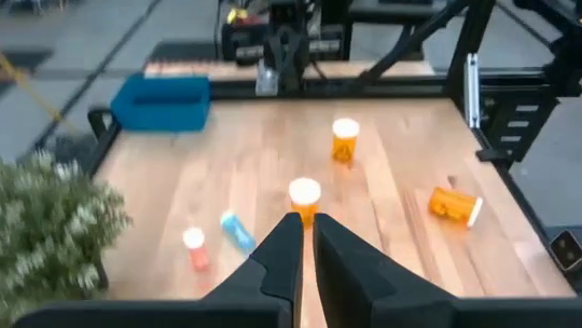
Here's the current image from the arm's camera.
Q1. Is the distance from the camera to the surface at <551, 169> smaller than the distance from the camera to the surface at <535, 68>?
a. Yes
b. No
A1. b

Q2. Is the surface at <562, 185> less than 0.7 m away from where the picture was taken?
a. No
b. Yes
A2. a

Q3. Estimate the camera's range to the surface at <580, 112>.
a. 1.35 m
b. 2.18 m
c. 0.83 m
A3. b

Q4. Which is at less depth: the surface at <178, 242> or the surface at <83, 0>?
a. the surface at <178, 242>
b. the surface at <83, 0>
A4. a

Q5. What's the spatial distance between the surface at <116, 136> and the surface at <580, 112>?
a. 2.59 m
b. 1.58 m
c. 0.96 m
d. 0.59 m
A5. a

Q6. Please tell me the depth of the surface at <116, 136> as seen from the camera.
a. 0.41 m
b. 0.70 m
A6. b

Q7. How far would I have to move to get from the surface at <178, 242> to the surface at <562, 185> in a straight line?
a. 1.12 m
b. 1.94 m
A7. b

